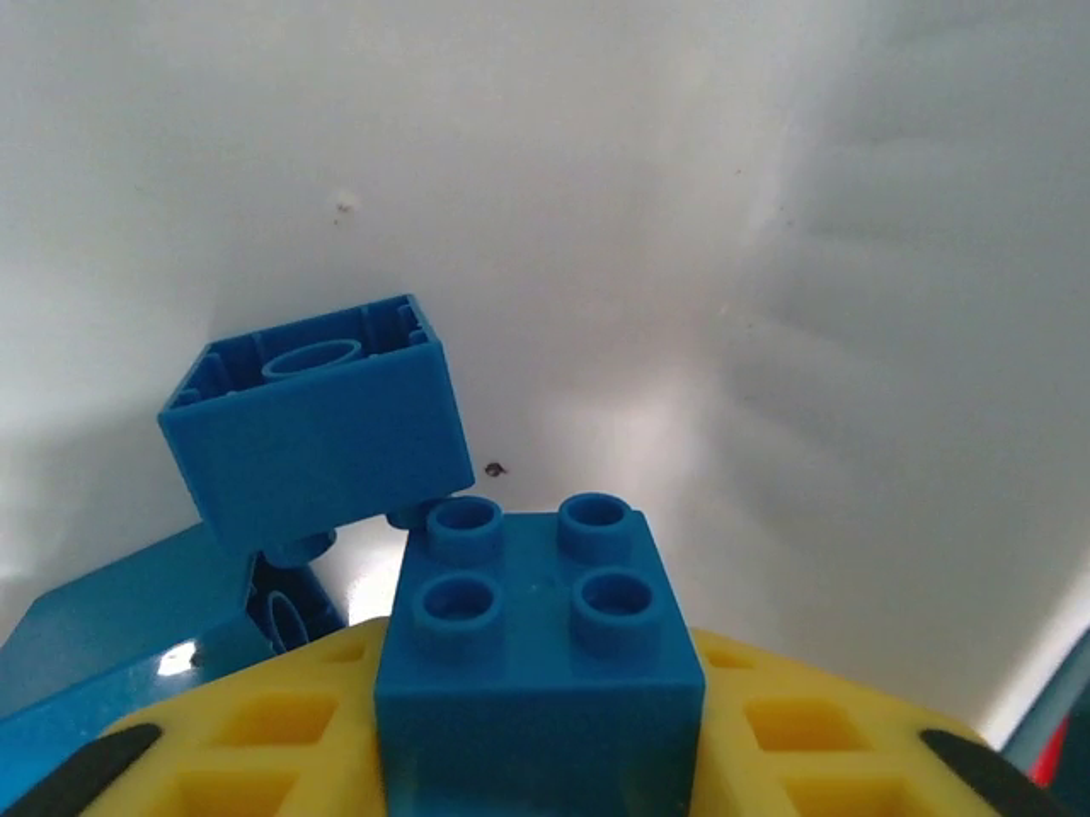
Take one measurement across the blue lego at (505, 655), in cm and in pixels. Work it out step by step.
Actual size ≈ 3.1 cm
Opposite edges: (384, 655), (695, 655)
Size in pixels = 695 - 384 = 311 px
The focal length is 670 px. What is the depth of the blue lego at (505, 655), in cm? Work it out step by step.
Distance = focal length · actual size / size in pixels = 670 · 3.1 / 311 = 6.7 cm
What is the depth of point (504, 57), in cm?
9.7
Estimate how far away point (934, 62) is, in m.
0.095
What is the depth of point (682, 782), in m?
0.068
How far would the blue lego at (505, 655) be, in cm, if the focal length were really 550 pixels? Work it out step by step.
Distance = focal length · actual size / size in pixels = 550 · 3.1 / 311 = 5.5 cm
